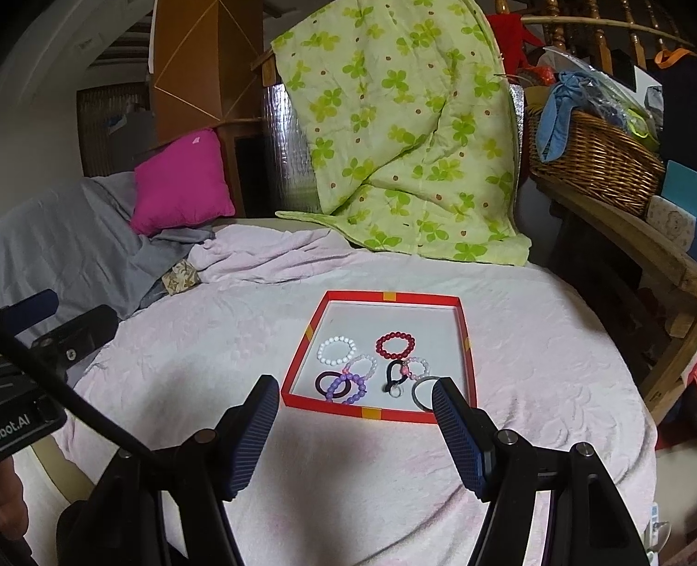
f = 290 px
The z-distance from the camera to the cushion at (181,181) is 792 mm.
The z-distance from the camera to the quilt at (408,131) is 850 mm.
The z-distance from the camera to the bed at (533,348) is 428 mm.
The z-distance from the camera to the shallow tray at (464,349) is 427 mm.
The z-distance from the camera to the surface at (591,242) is 804 mm.
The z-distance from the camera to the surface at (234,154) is 945 mm.
